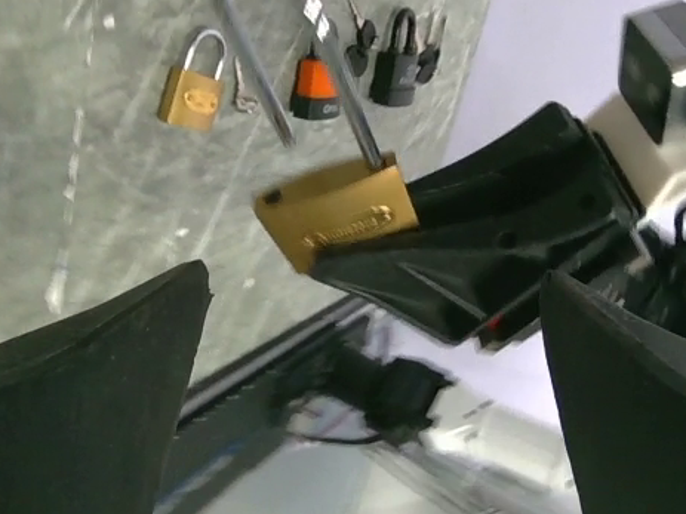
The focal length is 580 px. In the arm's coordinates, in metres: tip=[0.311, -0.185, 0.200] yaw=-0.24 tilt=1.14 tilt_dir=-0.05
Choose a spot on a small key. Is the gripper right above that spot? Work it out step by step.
Small key: at (366, 33)
Spot straight below the gripper: left of the image
Offset right in the image ≈ 0.317 m
Offset up in the image ≈ -0.090 m
Image right, in the arm's axes = (cos(yaw), sin(yaw)) = (cos(-0.24), sin(-0.24)) = (0.971, -0.238)
Image up, in the arm's axes = (-sin(yaw), cos(yaw)) = (0.238, 0.971)
Move = offset right × image right + offset up × image up = 0.317 × (0.971, -0.238) + (-0.090) × (0.238, 0.971) = (0.286, -0.163) m
New position = tip + move = (0.311, -0.185) + (0.286, -0.163) = (0.597, -0.348) m
Distance to move = √(0.286² + (-0.163)²) = 0.329 m
Lined up (within 0.02 m)? 0.329 ≥ 0.02, so no
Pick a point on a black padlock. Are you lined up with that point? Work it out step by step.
Black padlock: at (393, 85)
Spot straight below the gripper: left of the image
Offset right in the image ≈ 0.336 m
Offset up in the image ≈ -0.145 m
Image right, in the arm's axes = (cos(yaw), sin(yaw)) = (cos(-0.24), sin(-0.24)) = (0.971, -0.238)
Image up, in the arm's axes = (-sin(yaw), cos(yaw)) = (0.238, 0.971)
Move = offset right × image right + offset up × image up = 0.336 × (0.971, -0.238) + (-0.145) × (0.238, 0.971) = (0.292, -0.221) m
New position = tip + move = (0.311, -0.185) + (0.292, -0.221) = (0.603, -0.406) m
Distance to move = √(0.292² + (-0.221)²) = 0.366 m
Lined up (within 0.02 m)? 0.366 ≥ 0.02, so no
